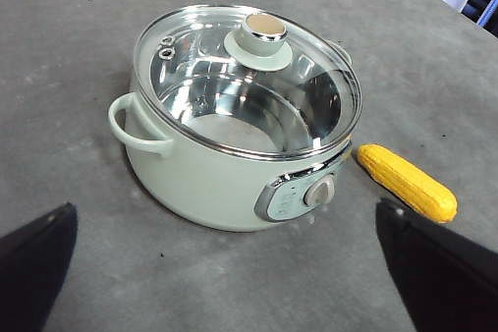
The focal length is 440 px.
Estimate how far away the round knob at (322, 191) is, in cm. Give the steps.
Physical size ~ 3.5 cm
Edge pixels: (308, 206), (333, 181)
Size in pixels = sqrt((333 - 308)**2 + (206 - 181)**2) = 35 px
Depth = focal length * physical size / size in pixels = 440 * 3.5 / 35 = 44.0 cm
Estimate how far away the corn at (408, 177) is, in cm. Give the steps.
Physical size ~ 4.2 cm
Edge pixels: (397, 195), (416, 167)
Size in pixels = sqrt((416 - 397)**2 + (195 - 167)**2) = 34 px
Depth = focal length * physical size / size in pixels = 440 * 4.2 / 34 = 54.4 cm
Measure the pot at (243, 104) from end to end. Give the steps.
Physical size ~ 21.8 cm
Edge pixels: (132, 77), (343, 161)
Size in pixels = sqrt((343 - 132)**2 + (161 - 77)**2) = 227 px
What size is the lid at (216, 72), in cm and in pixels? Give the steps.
Physical size ~ 23.5 cm
Edge pixels: (137, 46), (357, 119)
Size in pixels = sqrt((357 - 137)**2 + (119 - 46)**2) = 232 px
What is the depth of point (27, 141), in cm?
51.4
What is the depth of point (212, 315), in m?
0.42
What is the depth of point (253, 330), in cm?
41.6
